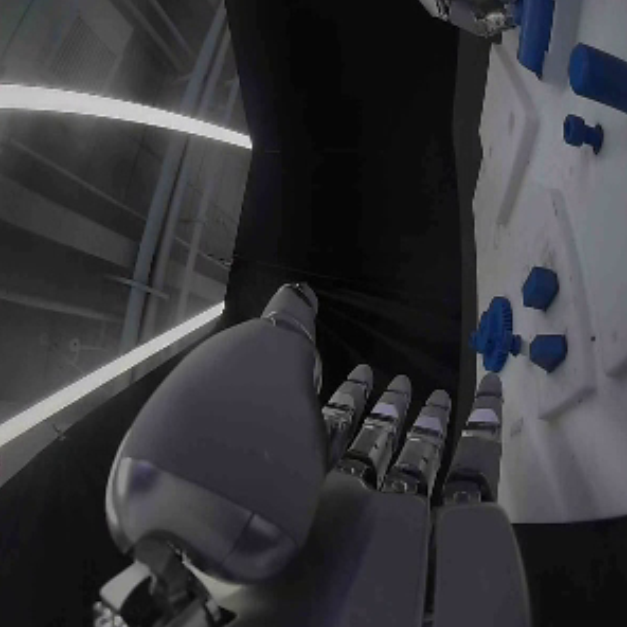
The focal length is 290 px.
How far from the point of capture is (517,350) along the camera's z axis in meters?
0.182

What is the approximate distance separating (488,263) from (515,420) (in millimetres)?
170

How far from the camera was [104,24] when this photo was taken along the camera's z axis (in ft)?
5.201

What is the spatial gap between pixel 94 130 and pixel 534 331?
2637 mm

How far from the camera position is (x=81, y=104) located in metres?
1.090

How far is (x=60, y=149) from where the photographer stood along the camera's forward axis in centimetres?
142.3

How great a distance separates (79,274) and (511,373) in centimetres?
259.7

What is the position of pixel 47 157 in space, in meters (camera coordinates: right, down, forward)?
(-1.860, -0.879, 1.346)

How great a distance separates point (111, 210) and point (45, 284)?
729 millimetres

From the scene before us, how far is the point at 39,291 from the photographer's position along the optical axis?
1.527 metres

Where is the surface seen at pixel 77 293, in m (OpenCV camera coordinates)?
(-1.896, -0.111, 1.816)

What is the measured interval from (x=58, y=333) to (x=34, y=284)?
492mm

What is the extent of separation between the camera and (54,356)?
72.91 inches

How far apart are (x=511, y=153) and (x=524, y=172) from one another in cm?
1.8

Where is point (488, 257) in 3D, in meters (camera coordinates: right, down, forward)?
(0.214, -0.052, 0.316)

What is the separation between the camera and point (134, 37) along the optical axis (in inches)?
74.39

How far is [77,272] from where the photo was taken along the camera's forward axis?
70.21 inches

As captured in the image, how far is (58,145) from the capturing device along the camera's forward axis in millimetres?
1400
